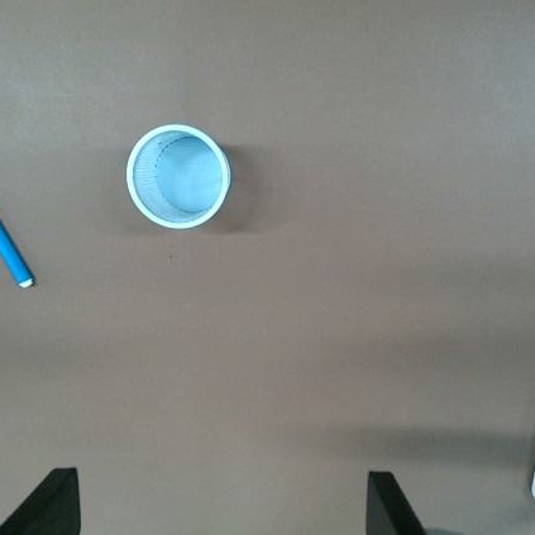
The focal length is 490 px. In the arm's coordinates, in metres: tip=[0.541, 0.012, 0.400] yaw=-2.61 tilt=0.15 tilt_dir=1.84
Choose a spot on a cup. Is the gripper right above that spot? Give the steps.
Cup: at (177, 171)
Where the gripper would land: (261, 266)
Error right in the picture ≈ -0.087 m
Error up in the picture ≈ 0.105 m
Picture right, in the arm's axes = (cos(yaw), sin(yaw)) = (cos(-2.61), sin(-2.61)) = (-0.862, -0.507)
Picture up, in the arm's axes = (-sin(yaw), cos(yaw)) = (0.507, -0.862)
Move = error right × picture right + error up × picture up = -0.087 × (-0.862, -0.507) + 0.105 × (0.507, -0.862) = (0.128, -0.046) m
Goal = tip + move = (0.541, 0.012) + (0.128, -0.046) = (0.669, -0.034) m
Length of the move = √(0.128² + (-0.046)²) = 0.136 m
Lined up (within 0.02 m)? 0.136 ≥ 0.02, so no
